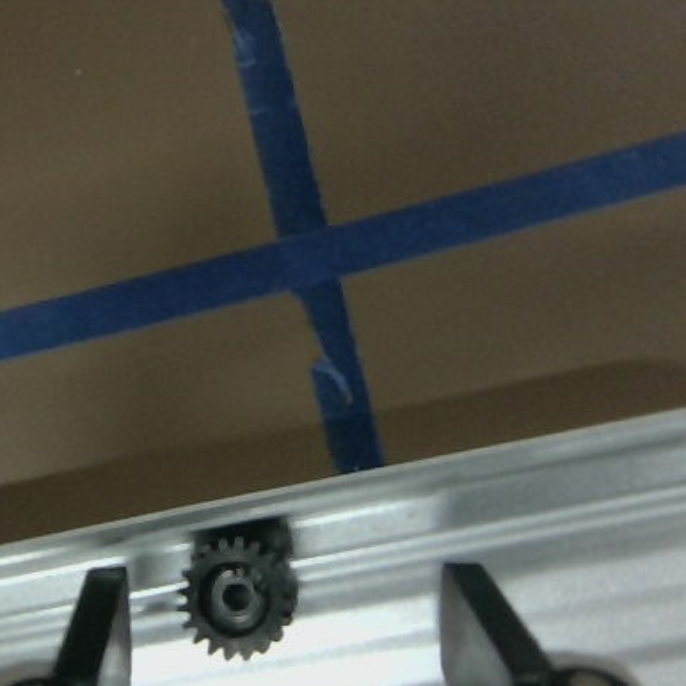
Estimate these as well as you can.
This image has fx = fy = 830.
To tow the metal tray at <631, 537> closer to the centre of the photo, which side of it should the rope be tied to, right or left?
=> Left.
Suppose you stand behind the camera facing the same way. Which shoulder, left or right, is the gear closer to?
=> Left.
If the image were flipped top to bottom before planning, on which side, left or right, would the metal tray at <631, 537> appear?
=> Right.
